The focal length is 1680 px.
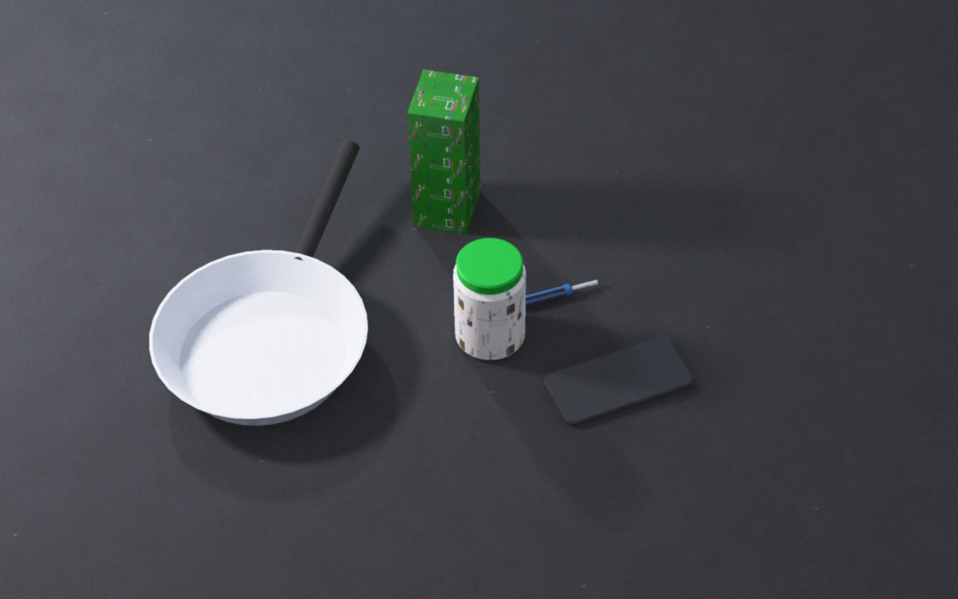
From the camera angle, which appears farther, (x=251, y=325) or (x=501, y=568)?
(x=251, y=325)

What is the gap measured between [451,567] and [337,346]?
0.31 metres

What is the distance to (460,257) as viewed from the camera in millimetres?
1811

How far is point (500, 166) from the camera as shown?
2.08 meters

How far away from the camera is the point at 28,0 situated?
2.30m

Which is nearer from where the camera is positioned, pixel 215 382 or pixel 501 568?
pixel 501 568

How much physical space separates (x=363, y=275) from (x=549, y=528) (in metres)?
0.41

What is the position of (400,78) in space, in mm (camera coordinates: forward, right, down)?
(2186, -102, -288)

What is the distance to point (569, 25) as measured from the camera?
2250mm

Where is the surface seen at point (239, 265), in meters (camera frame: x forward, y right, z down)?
(1.929, -0.275, -0.039)

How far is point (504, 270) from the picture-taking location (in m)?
1.80

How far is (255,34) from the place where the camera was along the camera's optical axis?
2244 mm

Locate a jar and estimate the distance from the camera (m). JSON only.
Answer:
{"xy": [489, 299], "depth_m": 1.796}

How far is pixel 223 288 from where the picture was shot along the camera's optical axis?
193.1cm

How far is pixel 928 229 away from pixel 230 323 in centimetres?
83.2

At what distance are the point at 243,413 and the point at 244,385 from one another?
0.04m

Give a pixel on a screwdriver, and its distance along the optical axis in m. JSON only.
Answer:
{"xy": [554, 293], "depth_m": 1.927}

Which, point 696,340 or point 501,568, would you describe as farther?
point 696,340

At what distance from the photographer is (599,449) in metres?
1.80
